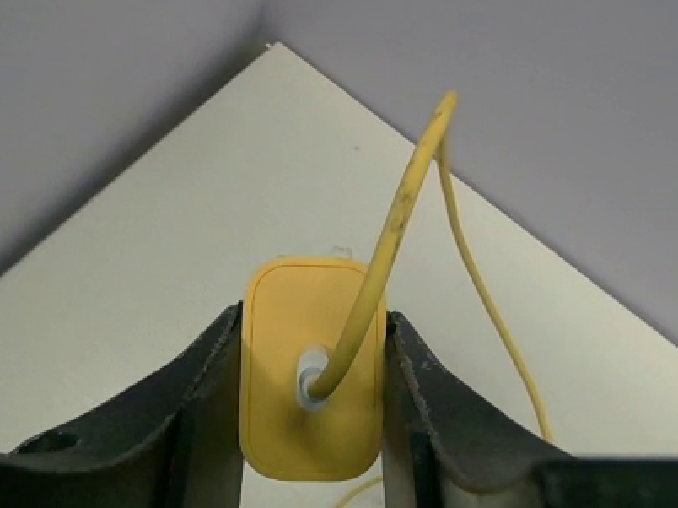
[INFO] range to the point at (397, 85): 49.6 centimetres
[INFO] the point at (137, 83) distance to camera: 43.7 centimetres
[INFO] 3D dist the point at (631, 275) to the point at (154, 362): 34.4 centimetres
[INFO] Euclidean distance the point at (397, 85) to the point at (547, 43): 13.4 centimetres
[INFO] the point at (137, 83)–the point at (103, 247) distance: 11.1 centimetres
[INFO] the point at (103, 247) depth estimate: 44.1 centimetres
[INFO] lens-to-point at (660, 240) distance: 44.4 centimetres
